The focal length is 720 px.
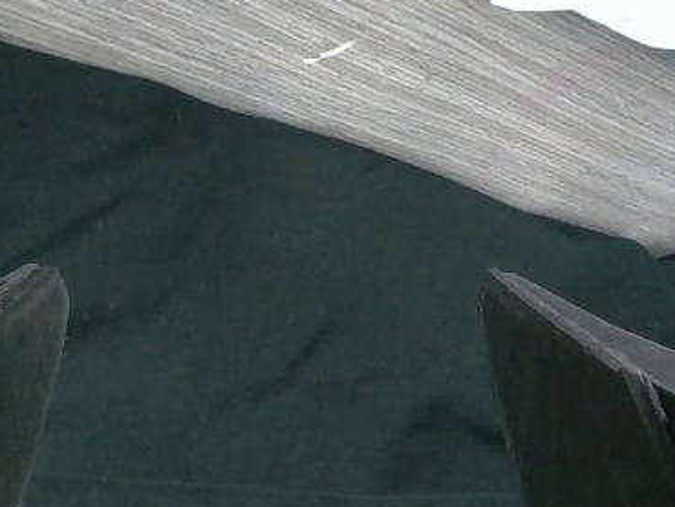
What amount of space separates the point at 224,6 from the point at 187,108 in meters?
0.039

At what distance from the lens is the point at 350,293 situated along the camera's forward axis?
0.294 metres

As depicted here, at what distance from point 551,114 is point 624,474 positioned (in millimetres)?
261

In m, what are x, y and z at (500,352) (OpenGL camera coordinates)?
(0.031, -0.019, -0.142)

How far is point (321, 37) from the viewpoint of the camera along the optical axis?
0.872ft

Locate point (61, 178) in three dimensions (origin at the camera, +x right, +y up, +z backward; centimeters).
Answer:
(-9.1, 2.5, -23.0)

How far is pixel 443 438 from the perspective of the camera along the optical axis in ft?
1.090

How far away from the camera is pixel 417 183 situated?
29.8cm

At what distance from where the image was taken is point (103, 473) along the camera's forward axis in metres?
0.260

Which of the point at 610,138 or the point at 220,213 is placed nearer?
the point at 220,213

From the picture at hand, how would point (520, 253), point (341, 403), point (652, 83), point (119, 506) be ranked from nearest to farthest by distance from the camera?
1. point (119, 506)
2. point (341, 403)
3. point (520, 253)
4. point (652, 83)

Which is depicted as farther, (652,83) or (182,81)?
(652,83)

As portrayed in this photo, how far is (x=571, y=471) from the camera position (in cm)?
11.0

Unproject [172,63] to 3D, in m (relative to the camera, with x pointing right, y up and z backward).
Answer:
(-0.057, 0.066, -0.241)

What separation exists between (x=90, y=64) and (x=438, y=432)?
8.47 inches

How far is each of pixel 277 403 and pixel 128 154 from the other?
0.114 m

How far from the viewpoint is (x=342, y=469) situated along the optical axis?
0.309 m

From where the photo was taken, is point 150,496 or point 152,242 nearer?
point 152,242

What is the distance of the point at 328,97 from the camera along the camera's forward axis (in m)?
0.273

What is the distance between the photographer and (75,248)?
0.779ft

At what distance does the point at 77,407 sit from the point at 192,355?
4.4cm

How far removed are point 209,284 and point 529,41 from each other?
0.575 feet

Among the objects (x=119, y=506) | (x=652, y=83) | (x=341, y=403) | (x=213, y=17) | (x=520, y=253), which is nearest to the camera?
(x=213, y=17)
